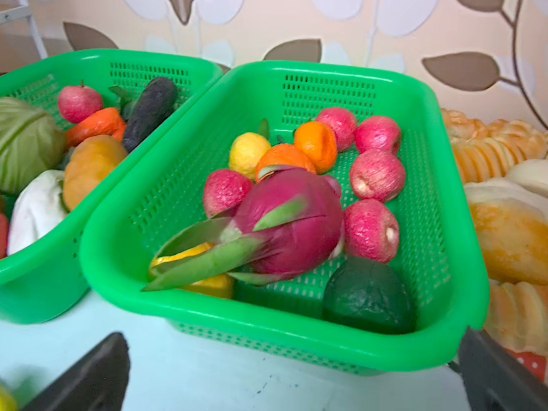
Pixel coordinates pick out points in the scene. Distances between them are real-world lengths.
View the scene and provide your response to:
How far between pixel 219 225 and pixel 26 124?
0.27 metres

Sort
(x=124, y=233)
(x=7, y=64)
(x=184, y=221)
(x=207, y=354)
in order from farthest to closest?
(x=7, y=64) → (x=184, y=221) → (x=207, y=354) → (x=124, y=233)

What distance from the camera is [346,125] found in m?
0.42

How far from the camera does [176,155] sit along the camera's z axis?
0.31 m

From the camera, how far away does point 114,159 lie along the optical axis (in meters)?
0.33

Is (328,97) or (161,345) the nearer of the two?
(161,345)

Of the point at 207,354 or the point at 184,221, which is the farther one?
the point at 184,221

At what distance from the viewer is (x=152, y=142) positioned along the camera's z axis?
0.31 m

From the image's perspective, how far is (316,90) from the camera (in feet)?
1.52

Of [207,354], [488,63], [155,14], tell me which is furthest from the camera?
[155,14]

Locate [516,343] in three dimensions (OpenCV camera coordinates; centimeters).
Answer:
(18.5, 9.7, 25.6)

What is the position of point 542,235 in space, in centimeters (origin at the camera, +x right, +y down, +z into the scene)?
(22.9, 2.3, 27.4)

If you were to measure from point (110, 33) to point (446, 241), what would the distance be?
569mm

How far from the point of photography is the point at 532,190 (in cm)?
31.4

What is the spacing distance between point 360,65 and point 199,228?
371mm

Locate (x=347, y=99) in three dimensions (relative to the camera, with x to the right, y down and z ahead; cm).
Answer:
(10.7, -14.3, 45.6)

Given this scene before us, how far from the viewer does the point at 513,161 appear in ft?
1.20

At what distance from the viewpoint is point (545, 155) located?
39.6cm

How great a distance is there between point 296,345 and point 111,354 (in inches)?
4.32

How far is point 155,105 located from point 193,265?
0.918ft

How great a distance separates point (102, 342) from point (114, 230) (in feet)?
0.55

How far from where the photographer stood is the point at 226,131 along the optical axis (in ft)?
1.32
